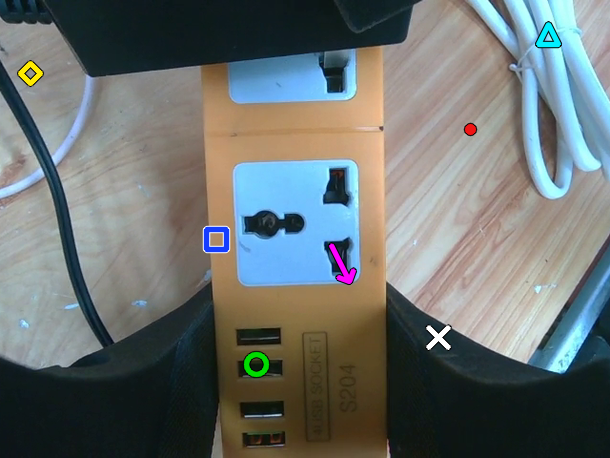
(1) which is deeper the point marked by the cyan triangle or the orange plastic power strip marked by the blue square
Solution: the point marked by the cyan triangle
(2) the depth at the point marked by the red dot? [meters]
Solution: 0.206 metres
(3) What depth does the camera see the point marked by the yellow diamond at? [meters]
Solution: 0.139 metres
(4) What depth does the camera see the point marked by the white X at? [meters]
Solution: 0.090 metres
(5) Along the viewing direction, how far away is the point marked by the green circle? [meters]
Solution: 0.115 metres
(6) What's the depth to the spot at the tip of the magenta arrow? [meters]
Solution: 0.114 metres
